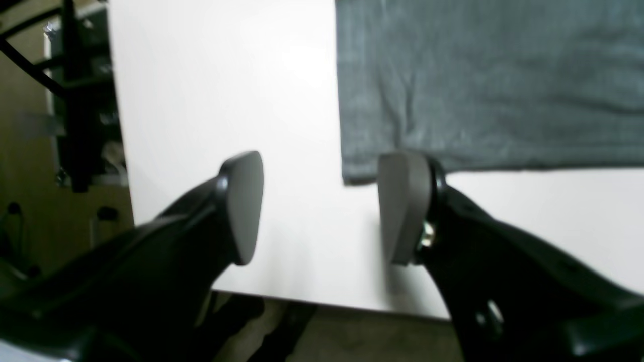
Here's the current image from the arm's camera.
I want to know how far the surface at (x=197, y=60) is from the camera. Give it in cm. Around 19.8 cm
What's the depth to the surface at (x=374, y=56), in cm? Around 15.7 cm
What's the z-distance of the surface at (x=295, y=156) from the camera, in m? Around 0.180 m
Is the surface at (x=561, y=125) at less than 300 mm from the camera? Yes
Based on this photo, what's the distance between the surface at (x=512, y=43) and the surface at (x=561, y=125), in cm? Around 4.8 cm
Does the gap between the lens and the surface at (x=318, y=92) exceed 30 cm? No
